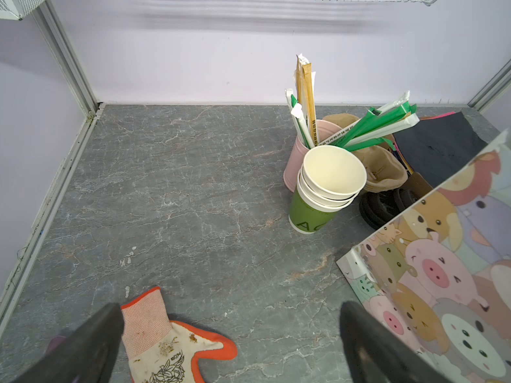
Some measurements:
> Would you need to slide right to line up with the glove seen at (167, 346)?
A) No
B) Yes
A)
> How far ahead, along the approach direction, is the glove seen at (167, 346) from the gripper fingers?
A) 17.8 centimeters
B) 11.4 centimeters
B)
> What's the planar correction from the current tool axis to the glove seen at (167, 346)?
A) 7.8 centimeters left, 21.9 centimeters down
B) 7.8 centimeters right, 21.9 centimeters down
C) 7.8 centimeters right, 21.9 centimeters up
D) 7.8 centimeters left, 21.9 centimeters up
A)
